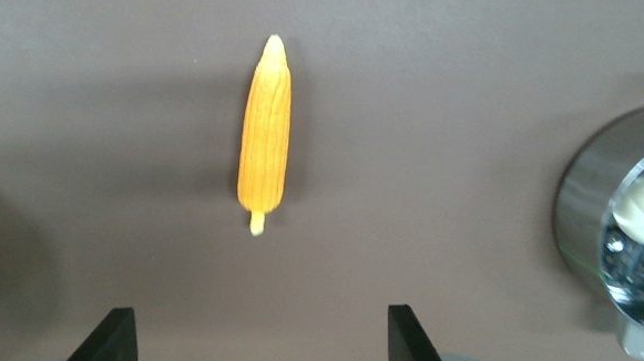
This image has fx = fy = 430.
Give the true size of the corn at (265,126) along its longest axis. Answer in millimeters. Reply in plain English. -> That's around 212 millimetres.
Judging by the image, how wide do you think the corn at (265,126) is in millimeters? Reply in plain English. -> Around 46 millimetres, I'd say.
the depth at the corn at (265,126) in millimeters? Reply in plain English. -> The corn at (265,126) sits about 424 millimetres away.
